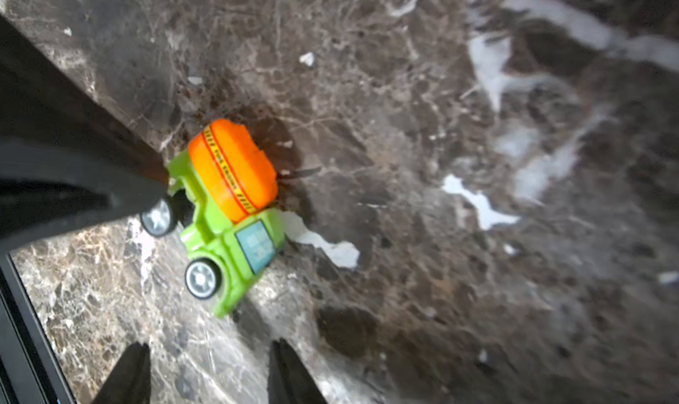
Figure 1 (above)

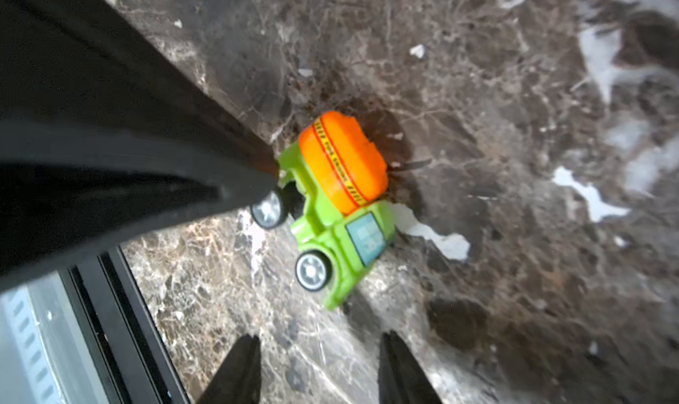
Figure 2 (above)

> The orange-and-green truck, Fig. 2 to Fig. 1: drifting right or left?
Left.
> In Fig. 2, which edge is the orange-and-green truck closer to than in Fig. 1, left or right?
Right.
